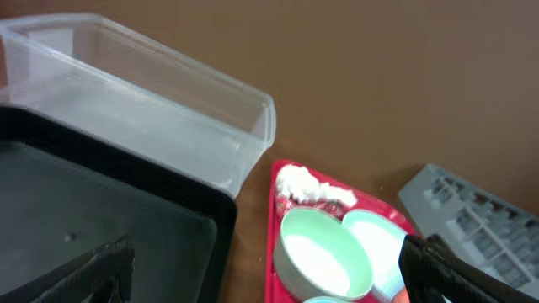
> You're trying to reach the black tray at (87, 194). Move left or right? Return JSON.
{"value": "left"}
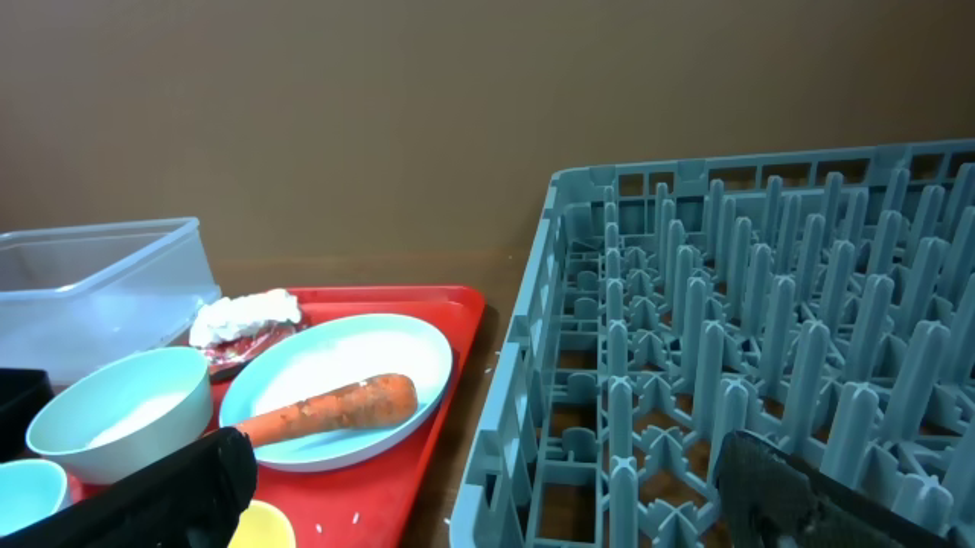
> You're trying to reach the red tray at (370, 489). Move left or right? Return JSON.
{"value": "left"}
